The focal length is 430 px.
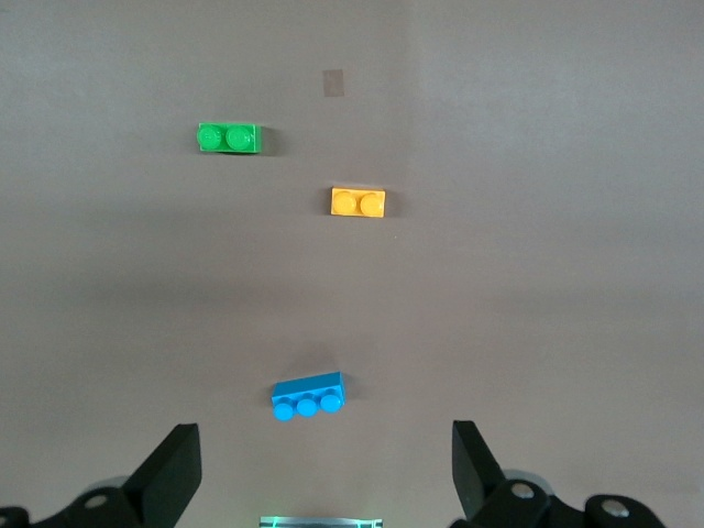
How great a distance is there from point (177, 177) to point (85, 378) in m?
0.32

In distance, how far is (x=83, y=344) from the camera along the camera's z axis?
0.57 m

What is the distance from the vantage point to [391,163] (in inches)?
20.73

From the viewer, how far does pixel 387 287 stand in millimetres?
567

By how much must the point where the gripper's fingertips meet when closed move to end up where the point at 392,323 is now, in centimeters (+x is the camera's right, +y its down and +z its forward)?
(6.0, 1.3, 41.6)

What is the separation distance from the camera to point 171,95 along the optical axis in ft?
1.63

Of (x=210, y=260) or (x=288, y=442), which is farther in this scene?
(x=288, y=442)

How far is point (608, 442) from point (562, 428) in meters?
0.08

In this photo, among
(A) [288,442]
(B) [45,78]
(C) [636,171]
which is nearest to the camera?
(B) [45,78]

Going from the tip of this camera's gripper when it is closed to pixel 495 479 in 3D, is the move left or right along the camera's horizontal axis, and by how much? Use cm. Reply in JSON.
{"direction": "right", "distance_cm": 4.8}

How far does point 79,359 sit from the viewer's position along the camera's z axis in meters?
0.58

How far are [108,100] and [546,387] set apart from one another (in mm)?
686

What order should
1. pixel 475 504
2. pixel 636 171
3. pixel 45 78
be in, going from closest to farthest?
1. pixel 475 504
2. pixel 45 78
3. pixel 636 171

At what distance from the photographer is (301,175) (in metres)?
0.53

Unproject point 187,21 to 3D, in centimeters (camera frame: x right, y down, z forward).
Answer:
(-19.0, -27.9, 47.7)

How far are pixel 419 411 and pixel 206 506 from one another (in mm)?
361

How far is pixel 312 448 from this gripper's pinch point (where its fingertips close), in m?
0.51

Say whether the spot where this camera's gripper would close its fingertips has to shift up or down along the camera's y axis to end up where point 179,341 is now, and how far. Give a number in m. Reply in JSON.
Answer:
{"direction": "down", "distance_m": 0.037}

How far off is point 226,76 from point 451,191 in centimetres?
30.3

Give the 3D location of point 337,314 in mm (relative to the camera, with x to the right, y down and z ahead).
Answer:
(-25, 61, 575)

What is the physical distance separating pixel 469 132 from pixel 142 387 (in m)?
0.56

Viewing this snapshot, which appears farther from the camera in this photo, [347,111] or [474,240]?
[474,240]

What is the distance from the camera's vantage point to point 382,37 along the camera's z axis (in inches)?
19.23

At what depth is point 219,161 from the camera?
1.702 ft

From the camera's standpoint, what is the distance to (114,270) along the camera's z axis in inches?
21.60

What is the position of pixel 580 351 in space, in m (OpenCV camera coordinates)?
(0.318, 0.117, 0.599)

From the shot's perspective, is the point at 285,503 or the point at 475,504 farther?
the point at 285,503
